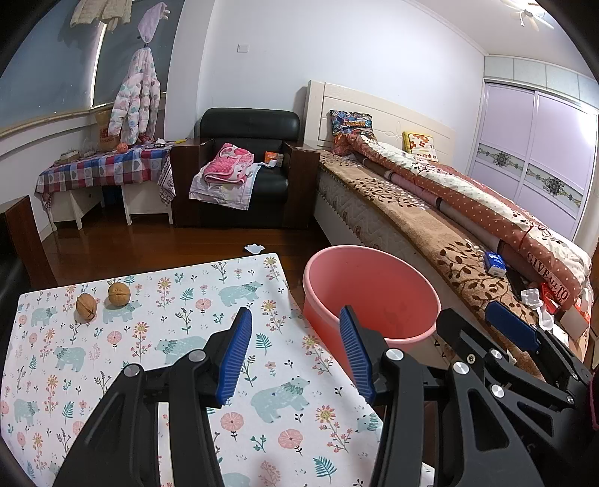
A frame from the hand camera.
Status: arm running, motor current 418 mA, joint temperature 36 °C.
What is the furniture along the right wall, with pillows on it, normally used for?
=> Sleeping
Find the depth of the surface at (273, 130).
=> 63.7 inches
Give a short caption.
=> Robot gripper in a cosy bedroom
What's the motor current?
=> 418 mA
The table at (157, 337) or the surface at (113, 226), farther from camera?
=> The surface at (113, 226)
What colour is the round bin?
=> The round bin is pink.
How far is it from the surface at (252, 296) over to the table at (157, 337)?
=> 5.9 inches
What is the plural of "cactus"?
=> Cacti or cactuses
